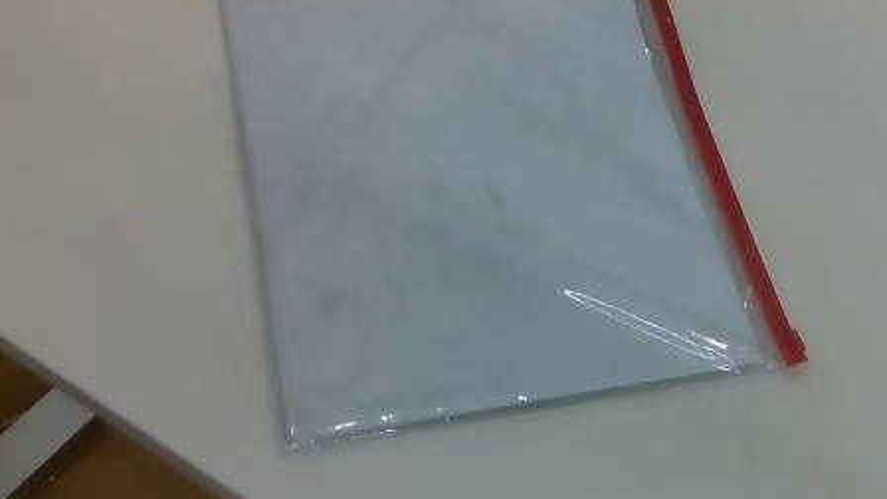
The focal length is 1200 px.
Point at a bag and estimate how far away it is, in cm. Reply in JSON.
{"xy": [464, 181], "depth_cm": 59.2}
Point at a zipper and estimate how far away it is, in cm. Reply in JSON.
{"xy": [701, 145], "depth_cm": 61.8}
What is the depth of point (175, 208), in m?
0.570
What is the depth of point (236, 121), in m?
0.603
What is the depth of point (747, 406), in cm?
54.1
